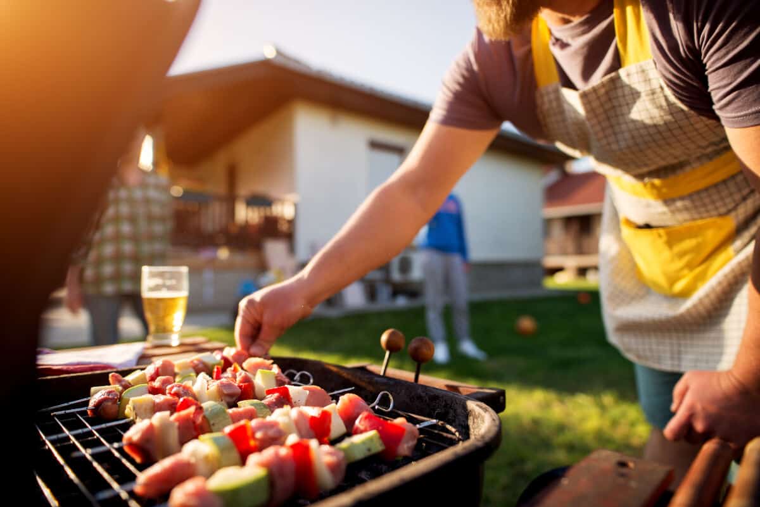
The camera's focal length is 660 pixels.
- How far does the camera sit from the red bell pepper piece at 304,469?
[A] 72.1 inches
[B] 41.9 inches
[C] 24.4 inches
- [C] 24.4 inches
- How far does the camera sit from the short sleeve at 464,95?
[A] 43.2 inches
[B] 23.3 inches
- [A] 43.2 inches
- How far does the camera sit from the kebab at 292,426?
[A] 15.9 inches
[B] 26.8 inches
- [B] 26.8 inches
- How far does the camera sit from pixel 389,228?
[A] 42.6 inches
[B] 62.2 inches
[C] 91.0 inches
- [A] 42.6 inches
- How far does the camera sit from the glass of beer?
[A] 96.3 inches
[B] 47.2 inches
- [B] 47.2 inches
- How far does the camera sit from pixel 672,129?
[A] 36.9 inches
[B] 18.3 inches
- [A] 36.9 inches
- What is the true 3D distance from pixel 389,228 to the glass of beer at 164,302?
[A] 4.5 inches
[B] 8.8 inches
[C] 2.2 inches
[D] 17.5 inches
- [D] 17.5 inches
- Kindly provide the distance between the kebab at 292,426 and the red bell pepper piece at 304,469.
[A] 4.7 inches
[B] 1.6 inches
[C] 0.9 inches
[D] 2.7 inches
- [D] 2.7 inches
